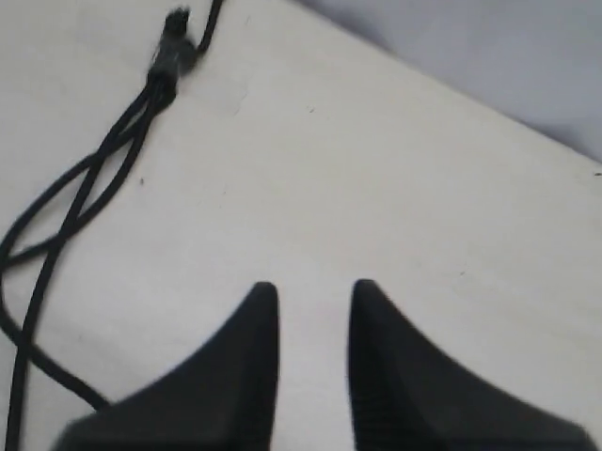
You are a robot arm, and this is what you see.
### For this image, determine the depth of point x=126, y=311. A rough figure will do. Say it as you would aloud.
thirty-one centimetres

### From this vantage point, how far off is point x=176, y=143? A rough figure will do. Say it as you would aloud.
thirty-six centimetres

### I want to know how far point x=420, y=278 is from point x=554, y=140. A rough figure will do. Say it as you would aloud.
twenty-two centimetres

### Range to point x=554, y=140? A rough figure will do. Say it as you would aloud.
forty-six centimetres

